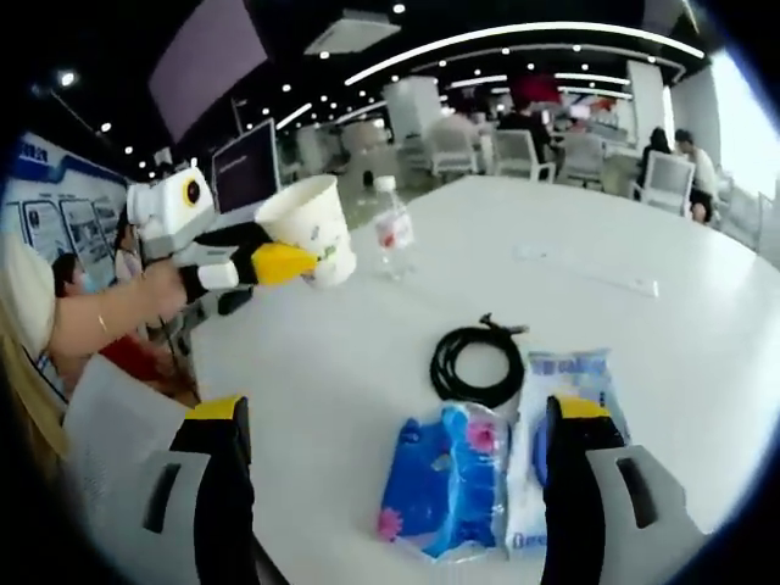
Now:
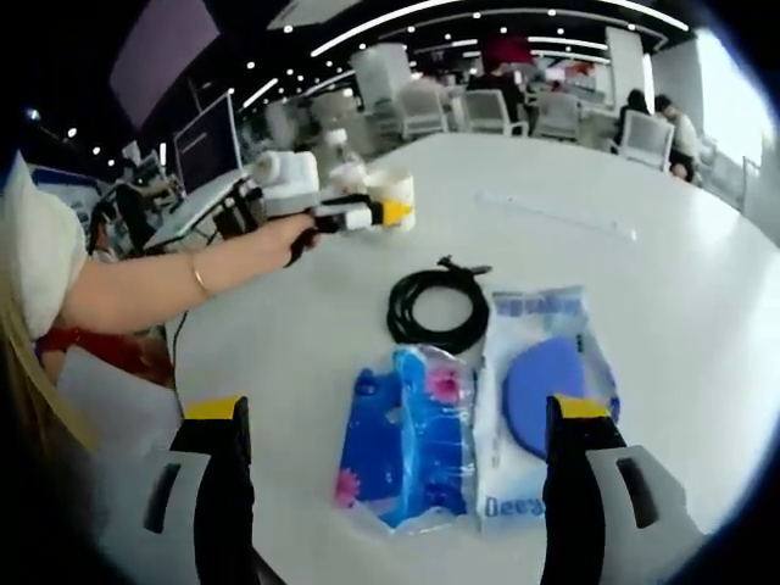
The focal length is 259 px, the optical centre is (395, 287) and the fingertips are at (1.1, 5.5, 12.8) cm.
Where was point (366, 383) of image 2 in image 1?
[411, 431]
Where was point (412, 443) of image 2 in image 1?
[456, 488]
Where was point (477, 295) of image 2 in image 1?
[513, 353]
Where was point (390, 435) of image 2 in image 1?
[433, 480]
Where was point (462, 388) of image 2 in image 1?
[497, 438]
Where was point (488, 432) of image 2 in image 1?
[519, 477]
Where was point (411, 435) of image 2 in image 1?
[456, 482]
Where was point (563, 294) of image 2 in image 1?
[591, 356]
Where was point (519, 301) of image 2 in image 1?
[553, 362]
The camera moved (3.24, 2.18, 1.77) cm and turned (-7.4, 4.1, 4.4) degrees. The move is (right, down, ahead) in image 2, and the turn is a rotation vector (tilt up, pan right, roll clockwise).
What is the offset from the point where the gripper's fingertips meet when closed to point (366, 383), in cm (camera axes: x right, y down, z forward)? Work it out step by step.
Match in image 1: (411, 431)
Lens distortion: too large to triangulate
Estimated depth ≈ 20.9 cm
Right of the camera ≈ -2.5 cm
Down from the camera ≈ 8.1 cm
Offset = (right, down, depth) - fingertips = (-2.5, 8.1, 20.9) - (1.1, 5.5, 12.8) = (-3.6, 2.6, 8.1) cm
Would closing now pinch that exact spot? no
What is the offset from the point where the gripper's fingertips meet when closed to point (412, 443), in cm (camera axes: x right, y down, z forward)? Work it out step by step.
Match in image 1: (456, 488)
Lens distortion: too large to triangulate
Estimated depth ≈ 14.3 cm
Right of the camera ≈ 1.1 cm
Down from the camera ≈ 9.9 cm
Offset = (right, down, depth) - fingertips = (1.1, 9.9, 14.3) - (1.1, 5.5, 12.8) = (0.0, 4.4, 1.5) cm
Would closing now pinch that exact spot? no
